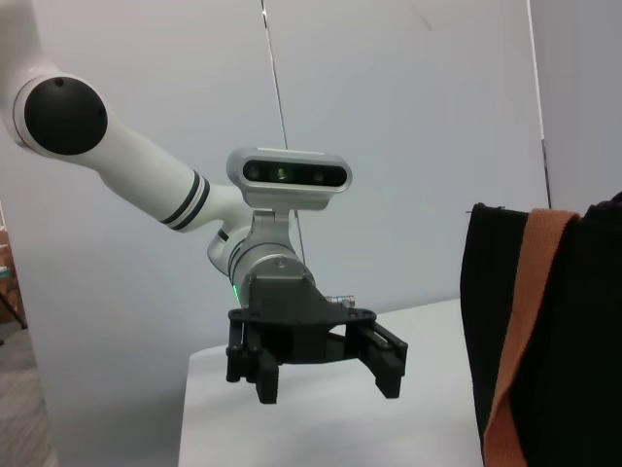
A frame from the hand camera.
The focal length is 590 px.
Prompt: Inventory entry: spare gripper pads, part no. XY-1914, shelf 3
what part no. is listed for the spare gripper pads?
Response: XY-1914

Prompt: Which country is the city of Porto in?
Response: Portugal

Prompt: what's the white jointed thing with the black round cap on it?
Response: It's a robot arm.

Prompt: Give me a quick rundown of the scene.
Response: A white robot arm with a camera and a dark gripper reaches over a white table, with pale grey panels behind it. Some black material with an orange-brown strip fills one side of the view. The gripper's jaws are open and nothing is held in them.

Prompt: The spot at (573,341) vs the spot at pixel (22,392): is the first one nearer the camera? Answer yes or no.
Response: yes

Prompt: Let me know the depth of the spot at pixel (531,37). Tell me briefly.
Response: Maybe 91.7 centimeters.

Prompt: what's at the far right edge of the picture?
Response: It's a black, fabric-like item with an orange-brown strip running down it.

